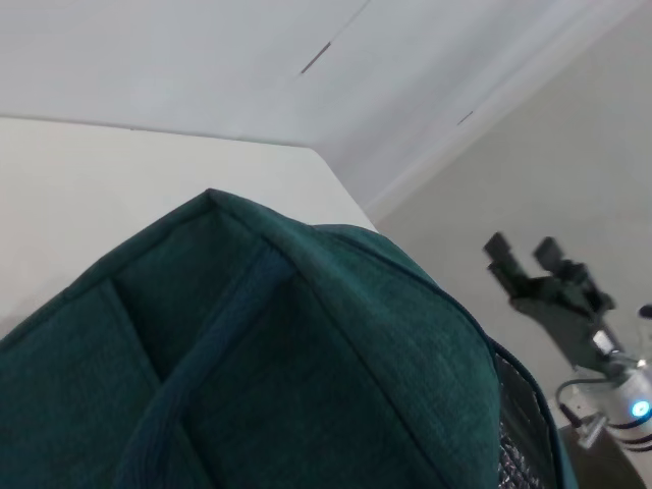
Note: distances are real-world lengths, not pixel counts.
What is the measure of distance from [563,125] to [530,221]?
247 mm

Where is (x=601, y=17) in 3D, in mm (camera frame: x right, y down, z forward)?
(581, -473, 1289)

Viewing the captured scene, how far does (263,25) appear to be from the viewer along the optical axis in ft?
1.731

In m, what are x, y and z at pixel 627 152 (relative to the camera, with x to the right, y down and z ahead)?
(0.728, -0.225, 1.484)

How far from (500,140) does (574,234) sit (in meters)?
0.299

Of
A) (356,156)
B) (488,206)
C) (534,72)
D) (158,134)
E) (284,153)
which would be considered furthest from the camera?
(488,206)

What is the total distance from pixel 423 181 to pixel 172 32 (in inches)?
49.20

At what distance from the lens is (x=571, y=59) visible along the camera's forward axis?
1.474m

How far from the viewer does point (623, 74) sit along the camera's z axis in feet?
4.812

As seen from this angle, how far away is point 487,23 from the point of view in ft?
2.838

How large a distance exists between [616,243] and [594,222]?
0.073 meters

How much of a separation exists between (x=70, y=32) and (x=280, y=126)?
35.8 centimetres

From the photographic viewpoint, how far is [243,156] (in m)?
0.693

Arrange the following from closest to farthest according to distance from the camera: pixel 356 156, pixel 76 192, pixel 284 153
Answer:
pixel 76 192, pixel 284 153, pixel 356 156

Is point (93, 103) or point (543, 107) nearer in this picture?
point (93, 103)

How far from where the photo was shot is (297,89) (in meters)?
0.678

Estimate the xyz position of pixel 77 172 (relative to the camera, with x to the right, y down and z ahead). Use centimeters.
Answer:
(-17.7, -5.5, 46.0)

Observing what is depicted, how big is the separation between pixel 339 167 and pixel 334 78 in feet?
1.102

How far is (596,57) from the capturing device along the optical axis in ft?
4.871

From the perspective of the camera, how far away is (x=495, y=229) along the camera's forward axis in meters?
1.622

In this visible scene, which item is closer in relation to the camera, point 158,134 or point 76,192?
point 76,192

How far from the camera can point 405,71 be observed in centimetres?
83.2

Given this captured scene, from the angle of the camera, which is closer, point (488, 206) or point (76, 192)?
point (76, 192)
